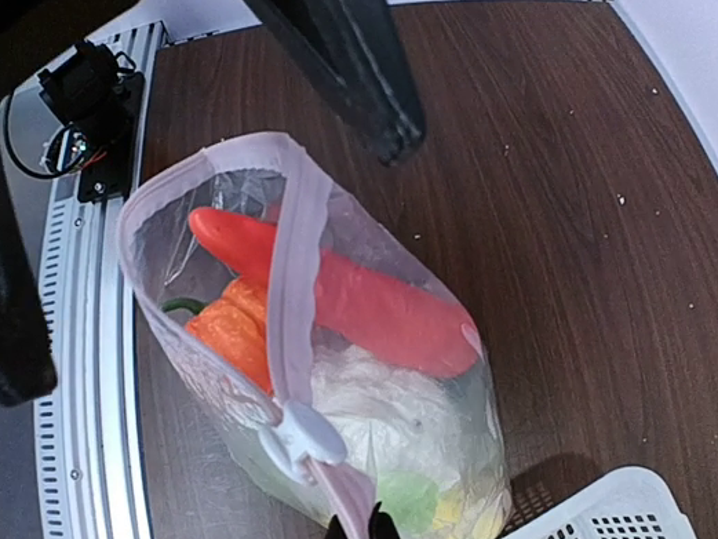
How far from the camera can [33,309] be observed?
6.8cm

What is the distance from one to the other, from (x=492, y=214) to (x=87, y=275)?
42.7cm

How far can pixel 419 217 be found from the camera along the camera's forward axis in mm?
454

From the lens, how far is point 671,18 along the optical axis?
20.03 inches

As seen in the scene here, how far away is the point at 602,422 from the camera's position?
1.214 feet

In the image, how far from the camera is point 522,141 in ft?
1.599

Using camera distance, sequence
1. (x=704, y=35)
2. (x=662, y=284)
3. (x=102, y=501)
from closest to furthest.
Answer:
(x=102, y=501) → (x=662, y=284) → (x=704, y=35)

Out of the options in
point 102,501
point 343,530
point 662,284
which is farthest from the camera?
point 662,284

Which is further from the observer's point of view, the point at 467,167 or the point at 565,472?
the point at 467,167

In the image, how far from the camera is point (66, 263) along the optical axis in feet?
1.473

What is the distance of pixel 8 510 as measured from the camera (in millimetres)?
347

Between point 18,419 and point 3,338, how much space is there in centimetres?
47.5

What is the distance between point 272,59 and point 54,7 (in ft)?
1.705

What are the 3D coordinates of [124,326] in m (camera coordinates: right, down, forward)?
(-0.231, 0.054, 0.421)

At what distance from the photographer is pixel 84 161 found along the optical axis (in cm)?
48.6

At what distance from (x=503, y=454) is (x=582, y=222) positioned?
24.7 centimetres

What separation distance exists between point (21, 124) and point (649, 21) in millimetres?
958

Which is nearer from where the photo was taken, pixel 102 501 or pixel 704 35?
pixel 102 501

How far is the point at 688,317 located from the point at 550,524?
0.291 metres

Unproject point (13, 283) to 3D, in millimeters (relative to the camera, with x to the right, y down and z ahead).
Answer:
(-59, 2, 65)

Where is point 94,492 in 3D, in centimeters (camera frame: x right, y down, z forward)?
(-25.1, 20.8, 35.7)

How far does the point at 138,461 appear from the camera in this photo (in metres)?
0.371

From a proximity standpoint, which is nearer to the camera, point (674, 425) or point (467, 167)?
point (674, 425)
